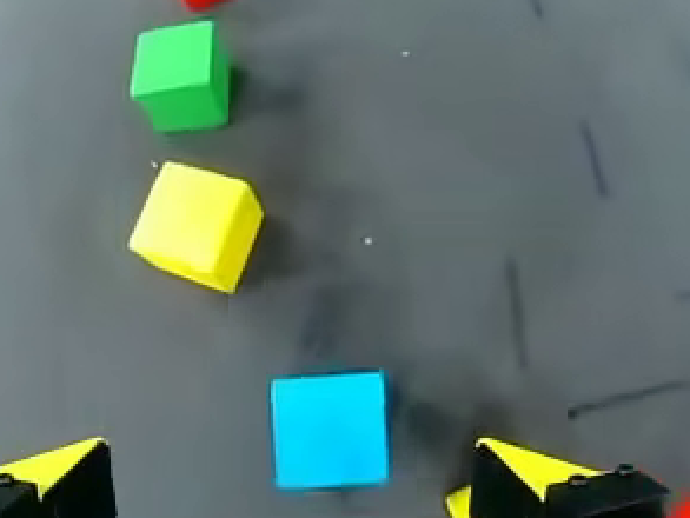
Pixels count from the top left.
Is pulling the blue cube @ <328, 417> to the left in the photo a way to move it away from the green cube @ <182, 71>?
No.
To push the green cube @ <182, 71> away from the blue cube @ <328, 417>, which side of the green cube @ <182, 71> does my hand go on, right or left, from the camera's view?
Right.
